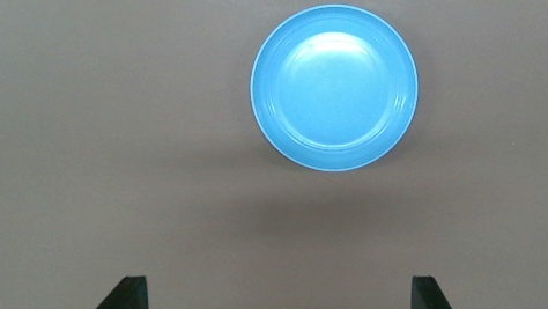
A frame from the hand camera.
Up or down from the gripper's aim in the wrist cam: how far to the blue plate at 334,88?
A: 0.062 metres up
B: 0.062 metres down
A
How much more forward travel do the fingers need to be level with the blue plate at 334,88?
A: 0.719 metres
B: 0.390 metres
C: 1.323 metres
B
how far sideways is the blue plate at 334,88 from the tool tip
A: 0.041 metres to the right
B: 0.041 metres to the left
A
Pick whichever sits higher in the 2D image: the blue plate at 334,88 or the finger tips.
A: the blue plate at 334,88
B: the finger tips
A
